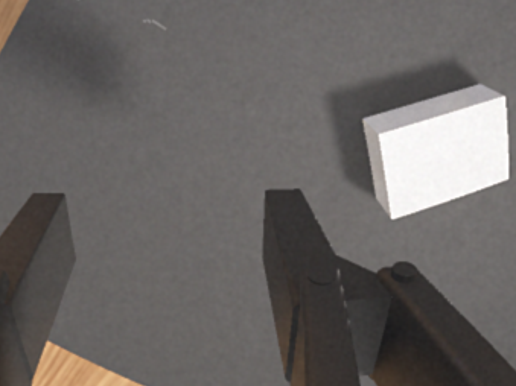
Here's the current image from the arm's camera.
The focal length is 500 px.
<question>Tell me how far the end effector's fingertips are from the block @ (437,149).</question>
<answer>Roughly 92 mm</answer>
